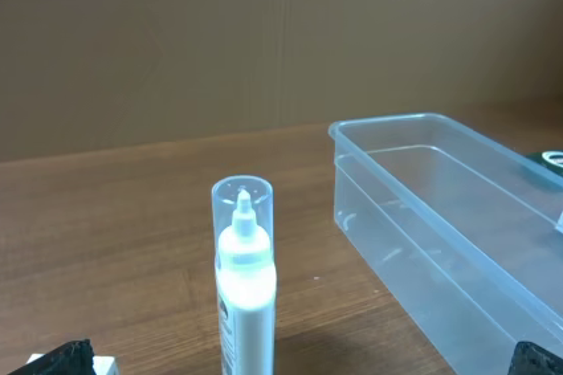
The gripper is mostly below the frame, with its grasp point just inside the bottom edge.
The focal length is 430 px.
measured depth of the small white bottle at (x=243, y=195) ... 20.3 cm
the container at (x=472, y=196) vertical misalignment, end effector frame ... down 9.6 cm
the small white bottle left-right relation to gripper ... left
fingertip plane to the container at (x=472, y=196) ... 30.6 cm
